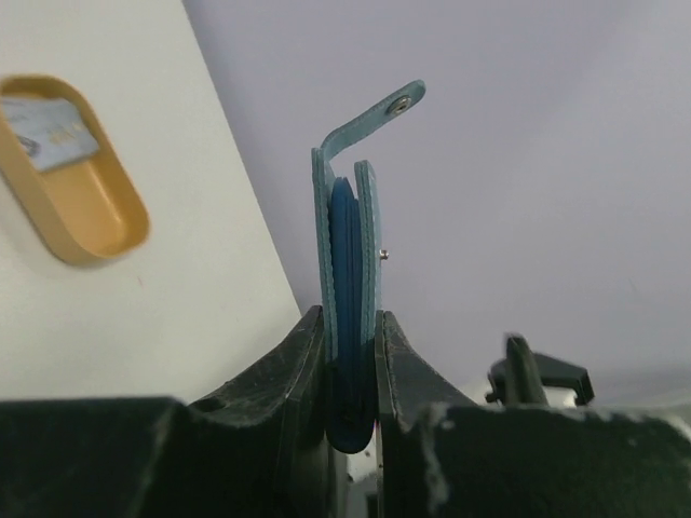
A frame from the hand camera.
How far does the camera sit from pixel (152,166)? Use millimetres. 626 millimetres
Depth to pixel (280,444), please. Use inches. 2.4 inches
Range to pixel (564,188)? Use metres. 0.705 metres
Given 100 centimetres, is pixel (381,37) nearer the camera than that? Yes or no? yes
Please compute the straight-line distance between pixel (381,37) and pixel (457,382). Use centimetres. 61.0 centimetres
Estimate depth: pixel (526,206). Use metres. 0.729 metres
